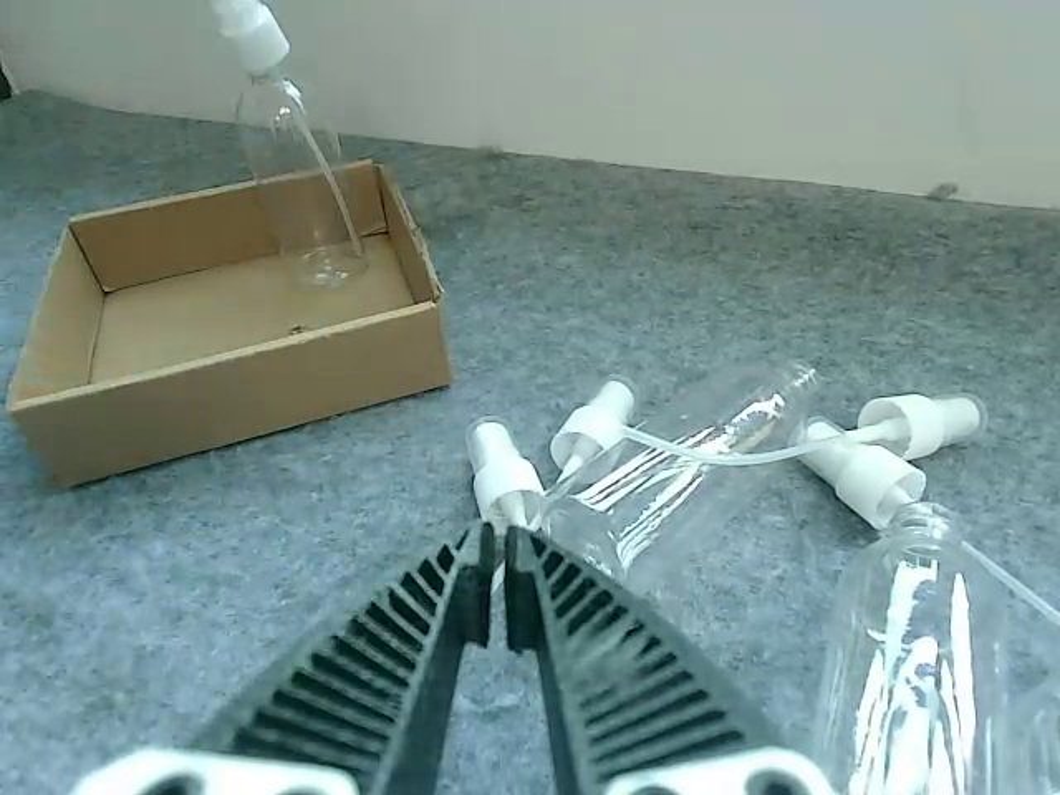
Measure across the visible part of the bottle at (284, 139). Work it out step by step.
True size ≈ 3.6 cm
Endpoints: (245, 153), (322, 127)
Size in pixels = √((322 − 245)² + (153 − 127)²) = 81 px
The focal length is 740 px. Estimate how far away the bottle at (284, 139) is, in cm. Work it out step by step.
Depth = focal length × true size ÷ size in pixels = 740 × 3.6 ÷ 81 = 32.9 cm
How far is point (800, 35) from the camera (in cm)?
38.5
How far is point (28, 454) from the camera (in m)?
0.30
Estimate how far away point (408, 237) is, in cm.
34.6
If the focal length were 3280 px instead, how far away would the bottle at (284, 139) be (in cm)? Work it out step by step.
Depth = focal length × true size ÷ size in pixels = 3280 × 3.6 ÷ 81 = 145.8 cm
